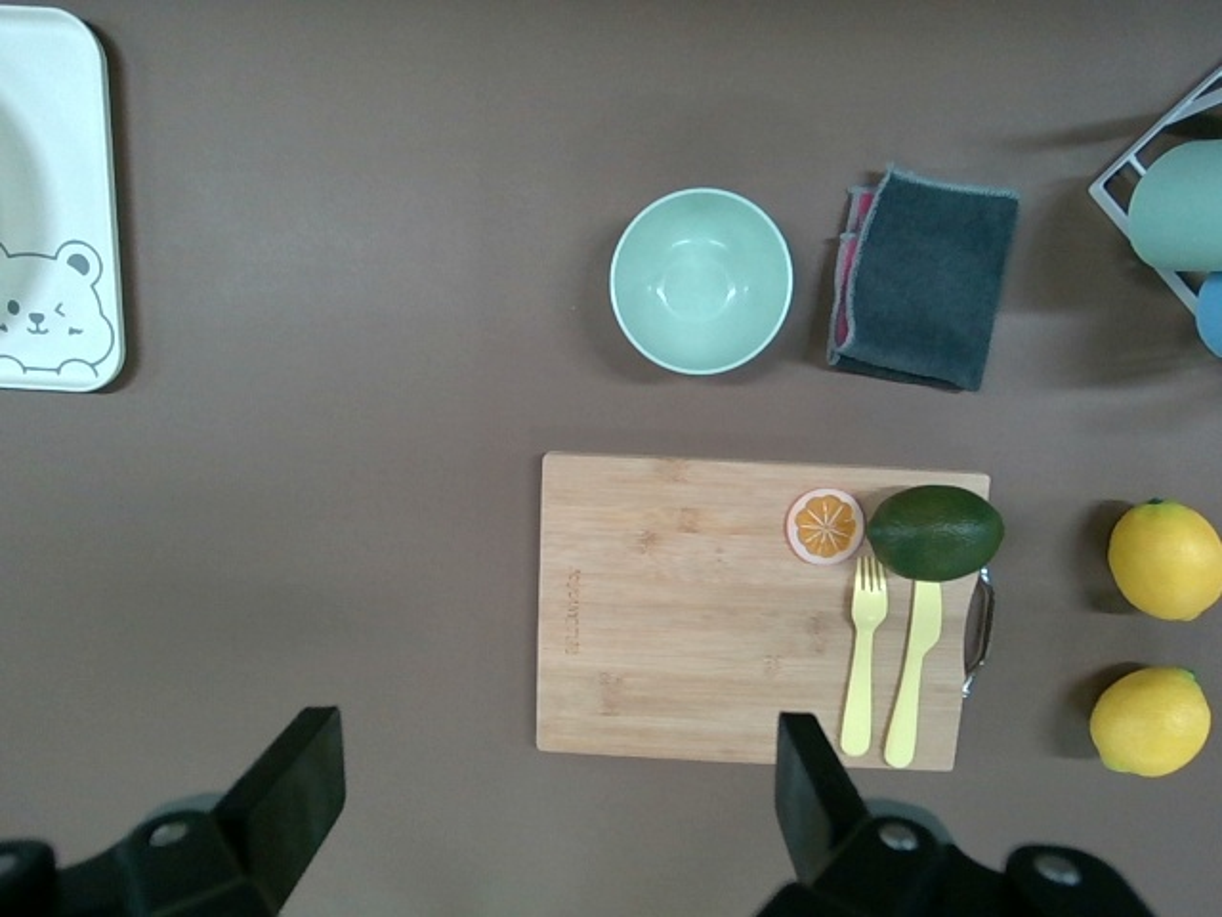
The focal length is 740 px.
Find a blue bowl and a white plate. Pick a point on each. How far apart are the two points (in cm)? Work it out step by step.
Blue bowl: pixel (701, 268), depth ≈ 51.7 cm
White plate: pixel (62, 297), depth ≈ 55.2 cm
Difference in the image plane ≈ 47.8 cm
Depth difference = 55.2 - 51.7 = 3.5 cm
Total distance = √(difference in the image plane² + depth difference²) = √(47.8² + 3.5²) = 47.9 cm
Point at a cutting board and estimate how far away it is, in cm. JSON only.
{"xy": [690, 629], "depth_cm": 56.2}
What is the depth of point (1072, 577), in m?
0.555
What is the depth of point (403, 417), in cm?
55.8
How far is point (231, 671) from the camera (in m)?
0.594
